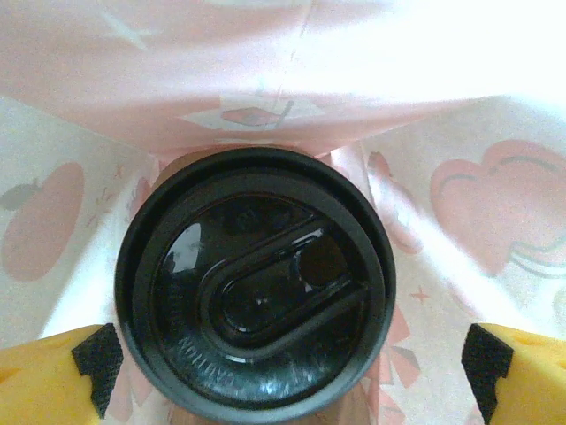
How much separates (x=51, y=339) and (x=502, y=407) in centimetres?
10.6

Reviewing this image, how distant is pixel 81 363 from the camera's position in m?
0.079

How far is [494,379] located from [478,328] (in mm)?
11

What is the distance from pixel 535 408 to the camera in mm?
68

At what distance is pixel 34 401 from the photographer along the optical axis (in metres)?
0.065

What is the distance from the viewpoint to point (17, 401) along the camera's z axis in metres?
0.061

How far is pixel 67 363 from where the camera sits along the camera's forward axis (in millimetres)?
74

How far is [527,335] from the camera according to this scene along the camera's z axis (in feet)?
0.262

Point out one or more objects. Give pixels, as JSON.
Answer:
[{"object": "takeout coffee", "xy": [255, 281]}]

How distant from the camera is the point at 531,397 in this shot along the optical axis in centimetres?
6.9

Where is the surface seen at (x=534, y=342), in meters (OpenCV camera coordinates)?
(0.055, 0.029, 0.076)

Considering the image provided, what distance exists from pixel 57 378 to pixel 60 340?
13mm

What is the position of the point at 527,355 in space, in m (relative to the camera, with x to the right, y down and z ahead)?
(0.050, 0.029, 0.071)

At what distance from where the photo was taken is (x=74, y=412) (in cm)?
7.6
